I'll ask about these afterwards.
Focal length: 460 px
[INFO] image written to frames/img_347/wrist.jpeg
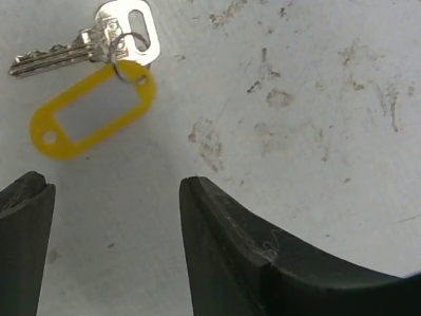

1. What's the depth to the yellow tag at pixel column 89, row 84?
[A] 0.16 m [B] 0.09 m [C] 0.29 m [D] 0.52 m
A
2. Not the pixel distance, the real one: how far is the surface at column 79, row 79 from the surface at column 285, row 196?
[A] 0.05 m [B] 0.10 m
B
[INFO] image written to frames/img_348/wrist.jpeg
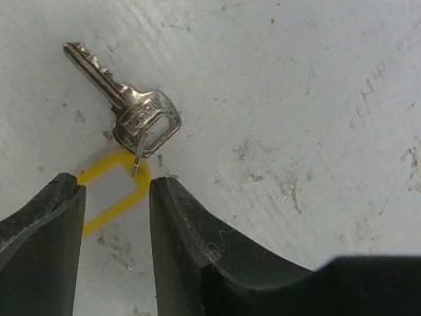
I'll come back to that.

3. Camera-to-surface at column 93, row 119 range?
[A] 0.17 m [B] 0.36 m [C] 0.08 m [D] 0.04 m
A
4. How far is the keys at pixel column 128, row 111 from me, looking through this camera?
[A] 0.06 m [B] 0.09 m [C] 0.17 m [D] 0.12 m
C
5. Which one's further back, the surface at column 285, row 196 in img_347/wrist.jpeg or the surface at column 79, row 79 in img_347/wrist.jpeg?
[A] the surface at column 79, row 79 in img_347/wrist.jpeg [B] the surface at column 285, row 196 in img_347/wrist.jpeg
B
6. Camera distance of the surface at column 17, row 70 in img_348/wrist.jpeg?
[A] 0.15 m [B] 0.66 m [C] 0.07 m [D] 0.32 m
A
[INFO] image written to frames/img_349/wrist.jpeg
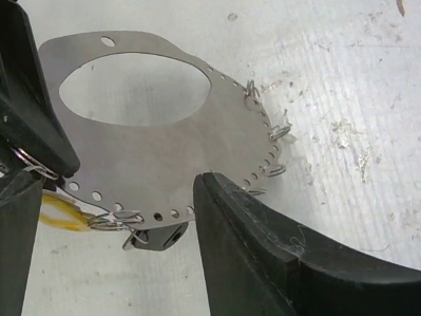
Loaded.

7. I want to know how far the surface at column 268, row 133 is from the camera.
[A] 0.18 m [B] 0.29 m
B
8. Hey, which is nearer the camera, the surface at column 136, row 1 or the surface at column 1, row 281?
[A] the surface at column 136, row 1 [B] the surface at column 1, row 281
B
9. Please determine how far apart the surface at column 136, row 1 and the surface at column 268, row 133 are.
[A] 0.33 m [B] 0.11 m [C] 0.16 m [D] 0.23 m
C
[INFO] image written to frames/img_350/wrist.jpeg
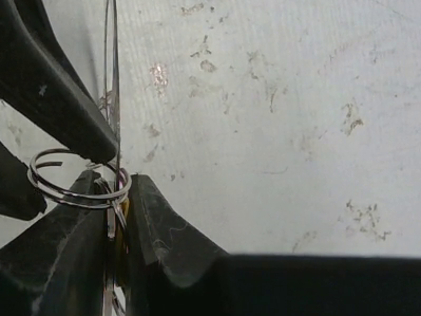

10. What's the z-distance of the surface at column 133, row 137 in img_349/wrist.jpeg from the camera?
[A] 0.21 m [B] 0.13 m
A
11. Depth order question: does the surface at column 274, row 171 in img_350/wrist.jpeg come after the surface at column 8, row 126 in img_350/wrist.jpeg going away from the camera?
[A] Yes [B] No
A
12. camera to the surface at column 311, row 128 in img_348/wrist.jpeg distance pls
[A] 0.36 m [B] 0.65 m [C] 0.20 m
C
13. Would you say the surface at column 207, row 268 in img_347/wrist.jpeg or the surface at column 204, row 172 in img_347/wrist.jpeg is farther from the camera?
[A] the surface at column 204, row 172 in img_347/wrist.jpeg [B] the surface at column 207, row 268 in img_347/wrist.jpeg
A
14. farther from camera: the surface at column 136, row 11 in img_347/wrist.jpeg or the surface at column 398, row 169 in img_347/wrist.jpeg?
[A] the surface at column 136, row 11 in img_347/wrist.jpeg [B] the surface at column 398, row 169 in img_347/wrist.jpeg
B
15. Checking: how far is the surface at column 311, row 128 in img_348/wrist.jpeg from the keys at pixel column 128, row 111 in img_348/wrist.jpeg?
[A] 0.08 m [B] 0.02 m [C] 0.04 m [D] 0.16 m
A
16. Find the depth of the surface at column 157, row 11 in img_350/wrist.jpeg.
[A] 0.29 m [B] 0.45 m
A
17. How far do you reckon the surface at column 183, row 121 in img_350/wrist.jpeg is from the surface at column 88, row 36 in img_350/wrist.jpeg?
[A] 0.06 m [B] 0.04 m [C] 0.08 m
C
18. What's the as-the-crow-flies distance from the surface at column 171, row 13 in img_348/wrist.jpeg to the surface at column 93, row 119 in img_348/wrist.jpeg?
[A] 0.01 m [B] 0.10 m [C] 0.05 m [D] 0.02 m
C
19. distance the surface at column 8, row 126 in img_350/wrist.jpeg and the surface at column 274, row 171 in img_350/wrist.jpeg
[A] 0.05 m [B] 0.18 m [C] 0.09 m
B
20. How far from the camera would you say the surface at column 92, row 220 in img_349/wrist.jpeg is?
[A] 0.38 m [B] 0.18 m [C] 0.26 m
B
